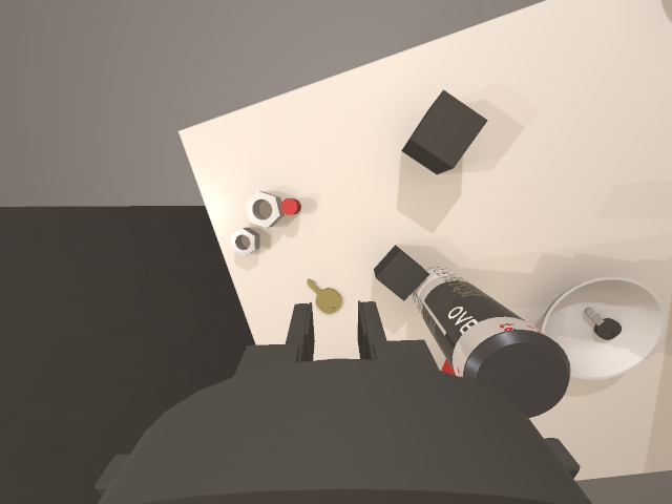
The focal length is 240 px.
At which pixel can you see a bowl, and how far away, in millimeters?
(612,305), 235 millimeters

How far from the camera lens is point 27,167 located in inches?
45.43

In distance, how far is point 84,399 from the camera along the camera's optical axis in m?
0.371

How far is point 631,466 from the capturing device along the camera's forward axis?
0.274 m

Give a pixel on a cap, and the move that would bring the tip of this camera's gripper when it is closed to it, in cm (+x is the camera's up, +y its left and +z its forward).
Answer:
(290, 206), offset (7.5, 4.4, 12.6)

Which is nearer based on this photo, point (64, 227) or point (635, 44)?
point (635, 44)

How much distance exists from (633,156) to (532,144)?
0.088 metres

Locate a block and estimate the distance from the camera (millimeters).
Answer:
(400, 273), 216 millimeters

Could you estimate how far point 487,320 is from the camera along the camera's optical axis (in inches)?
5.27

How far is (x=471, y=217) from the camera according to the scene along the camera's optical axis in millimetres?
235

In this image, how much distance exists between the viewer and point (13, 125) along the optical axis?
1.119m

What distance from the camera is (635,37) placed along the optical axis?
19.6cm

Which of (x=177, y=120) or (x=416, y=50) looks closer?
(x=416, y=50)

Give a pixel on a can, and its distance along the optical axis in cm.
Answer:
[492, 343], 12.0 cm

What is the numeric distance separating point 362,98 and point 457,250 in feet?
0.575

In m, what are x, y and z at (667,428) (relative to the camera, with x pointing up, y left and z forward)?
(-0.196, -0.367, 0.261)

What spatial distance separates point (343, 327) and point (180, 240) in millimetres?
585

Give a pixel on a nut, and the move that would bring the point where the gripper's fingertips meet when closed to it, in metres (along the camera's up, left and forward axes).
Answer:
(255, 209), offset (0.074, 0.082, 0.138)

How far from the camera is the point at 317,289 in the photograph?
26.0 centimetres

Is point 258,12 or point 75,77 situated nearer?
point 258,12

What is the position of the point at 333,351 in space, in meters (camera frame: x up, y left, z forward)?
(-0.116, 0.003, 0.276)

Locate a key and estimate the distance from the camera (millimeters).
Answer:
(326, 298), 261 millimeters

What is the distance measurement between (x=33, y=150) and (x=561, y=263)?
77.67 inches
